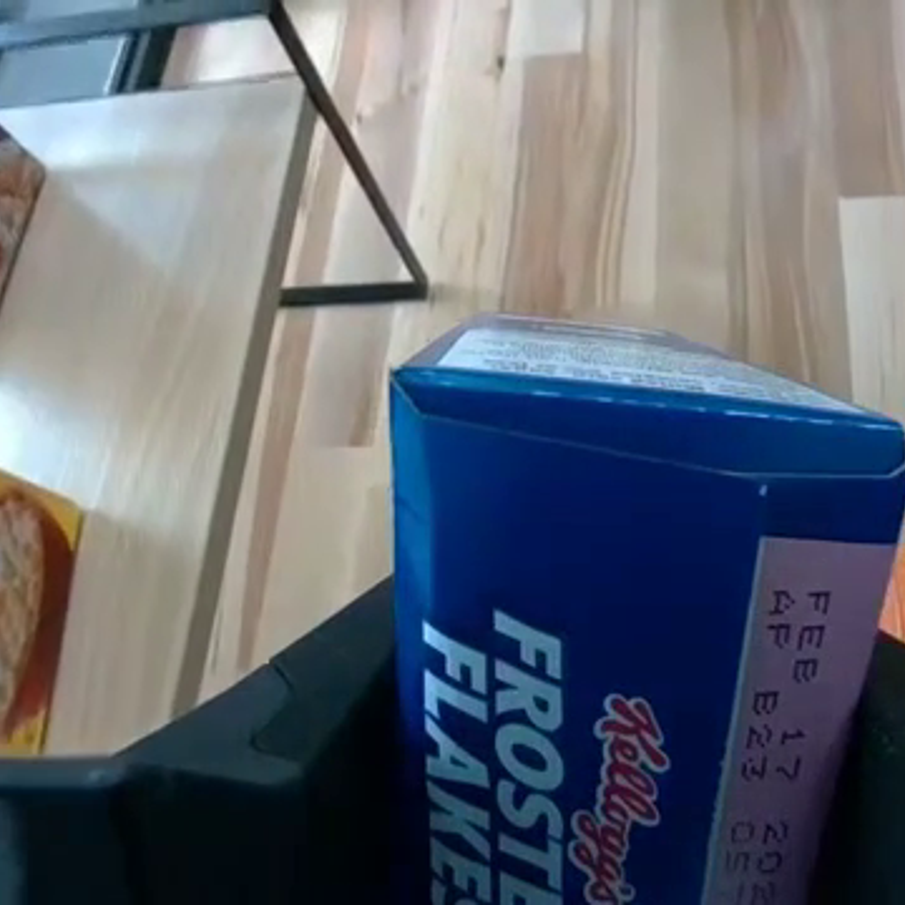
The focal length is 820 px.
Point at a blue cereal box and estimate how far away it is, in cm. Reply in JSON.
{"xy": [652, 501], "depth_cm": 6.3}
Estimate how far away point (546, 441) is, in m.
0.063
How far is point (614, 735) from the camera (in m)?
0.067
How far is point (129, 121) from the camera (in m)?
0.302
